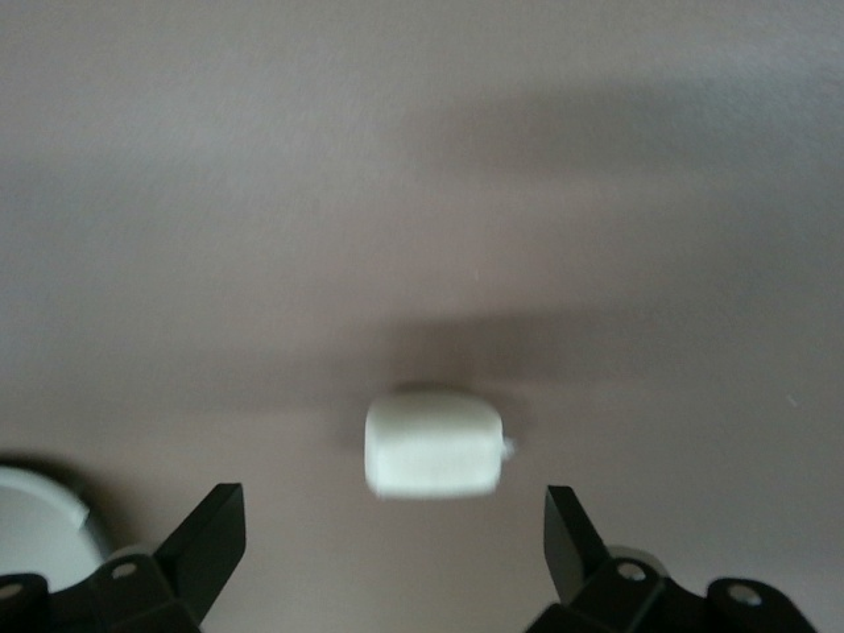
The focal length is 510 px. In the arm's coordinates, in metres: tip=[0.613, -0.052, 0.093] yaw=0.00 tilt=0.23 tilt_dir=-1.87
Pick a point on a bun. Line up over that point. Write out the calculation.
Bun: at (433, 445)
Where the gripper would land: (413, 412)
Offset right in the picture ≈ 0.009 m
Offset up in the picture ≈ -0.009 m
Picture right, in the arm's axes = (cos(yaw), sin(yaw)) = (cos(0.00), sin(0.00)) = (1.000, 0.000)
Picture up, in the arm's axes = (-sin(yaw), cos(yaw)) = (0.000, 1.000)
Move = offset right × picture right + offset up × picture up = 0.009 × (1.000, 0.000) + (-0.009) × (0.000, 1.000) = (0.009, -0.009) m
New position = tip + move = (0.613, -0.052) + (0.009, -0.009) = (0.622, -0.061) m
Distance to move = √(0.009² + (-0.009)²) = 0.013 m
Lined up to begin with (within 0.02 m)? 0.013 < 0.02, so yes
